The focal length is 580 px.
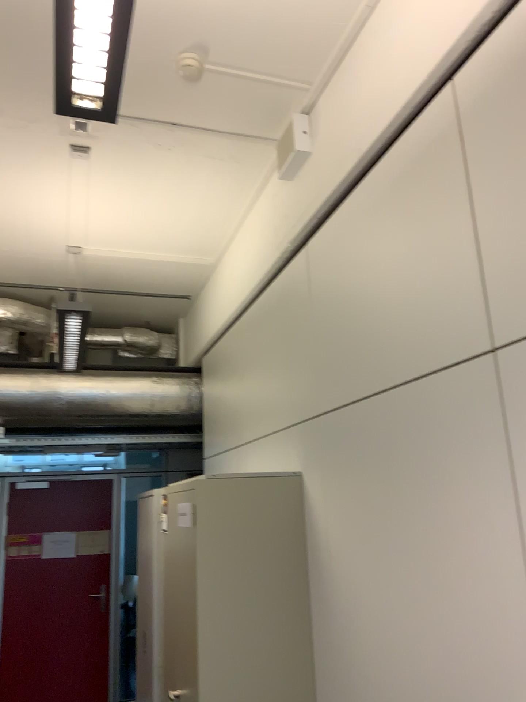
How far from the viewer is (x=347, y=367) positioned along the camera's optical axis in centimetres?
237

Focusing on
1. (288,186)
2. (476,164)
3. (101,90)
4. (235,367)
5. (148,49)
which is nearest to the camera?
(101,90)

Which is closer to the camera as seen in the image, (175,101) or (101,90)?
(101,90)

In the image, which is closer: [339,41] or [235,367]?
[339,41]

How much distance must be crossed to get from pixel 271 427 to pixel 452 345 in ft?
5.52

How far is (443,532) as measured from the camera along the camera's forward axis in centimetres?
171

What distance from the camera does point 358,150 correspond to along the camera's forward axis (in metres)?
2.29

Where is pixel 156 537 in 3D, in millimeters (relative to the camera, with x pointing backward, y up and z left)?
(-3771, -1250, 681)

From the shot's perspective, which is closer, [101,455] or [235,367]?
[235,367]

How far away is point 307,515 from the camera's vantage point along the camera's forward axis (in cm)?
267

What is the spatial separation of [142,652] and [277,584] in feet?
7.30

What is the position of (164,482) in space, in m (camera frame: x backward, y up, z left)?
(-4.94, -1.17, 0.82)

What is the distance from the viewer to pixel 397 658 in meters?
1.92

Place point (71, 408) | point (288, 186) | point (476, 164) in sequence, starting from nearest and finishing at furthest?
point (476, 164)
point (288, 186)
point (71, 408)

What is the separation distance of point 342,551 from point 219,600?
0.57 metres

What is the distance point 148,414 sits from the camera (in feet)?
15.9

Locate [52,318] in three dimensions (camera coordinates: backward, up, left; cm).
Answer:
(-469, 20, 168)

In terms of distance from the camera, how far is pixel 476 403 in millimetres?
1600

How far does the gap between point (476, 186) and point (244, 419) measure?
2.43 m

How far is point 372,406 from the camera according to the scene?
2.16 m

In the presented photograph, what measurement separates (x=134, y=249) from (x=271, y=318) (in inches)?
52.4

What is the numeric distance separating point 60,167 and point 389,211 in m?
1.87

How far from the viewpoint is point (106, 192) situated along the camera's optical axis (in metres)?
3.34
